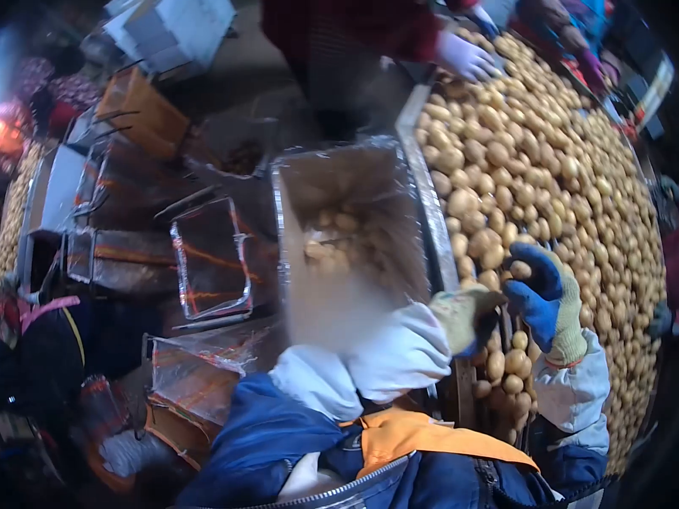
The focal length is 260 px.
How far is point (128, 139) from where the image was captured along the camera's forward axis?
2.397ft

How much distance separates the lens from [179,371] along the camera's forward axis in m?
0.648

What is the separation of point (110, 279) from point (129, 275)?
6.14 inches

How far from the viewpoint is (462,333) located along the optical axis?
0.297 metres

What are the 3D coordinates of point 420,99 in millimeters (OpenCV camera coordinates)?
(171, -313, 445)

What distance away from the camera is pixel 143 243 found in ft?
2.822

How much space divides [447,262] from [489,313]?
0.117 meters

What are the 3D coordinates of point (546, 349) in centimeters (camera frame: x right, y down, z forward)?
(23.8, 10.7, 21.2)

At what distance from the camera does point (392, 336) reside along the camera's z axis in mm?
298

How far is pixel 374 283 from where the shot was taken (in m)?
0.655

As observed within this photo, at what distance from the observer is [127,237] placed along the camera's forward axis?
0.787m

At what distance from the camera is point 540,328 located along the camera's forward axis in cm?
21.4

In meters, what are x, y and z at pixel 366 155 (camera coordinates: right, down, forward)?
(0.054, -0.186, 0.468)

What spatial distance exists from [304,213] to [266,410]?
484mm

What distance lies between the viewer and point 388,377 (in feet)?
0.907

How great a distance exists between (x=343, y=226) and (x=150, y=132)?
0.918 metres
